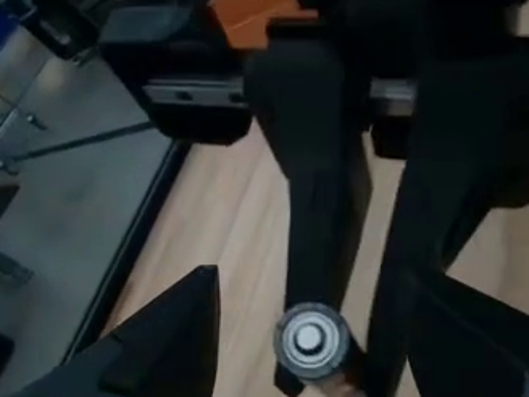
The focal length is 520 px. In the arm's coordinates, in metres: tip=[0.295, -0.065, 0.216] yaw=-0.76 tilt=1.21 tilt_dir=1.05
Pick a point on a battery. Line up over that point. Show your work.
Battery: pixel (321, 355)
Spot straight below the gripper: (329, 316)
Error right in the picture ≈ 0.004 m
Error up in the picture ≈ -0.018 m
Picture right, in the arm's axes = (cos(yaw), sin(yaw)) = (cos(-0.76), sin(-0.76)) = (0.725, -0.689)
Picture up, in the arm's axes = (-sin(yaw), cos(yaw)) = (0.689, 0.725)
Move = error right * picture right + error up * picture up = 0.004 * (0.725, -0.689) + (-0.018) * (0.689, 0.725) = (-0.010, -0.016) m
New position = tip + move = (0.295, -0.065) + (-0.010, -0.016) = (0.285, -0.081) m
Distance to move = sqrt((-0.010)^2 + (-0.016)^2) = 0.019 m
Lined up to begin with (within 0.02 m)? 0.019 < 0.02, so yes
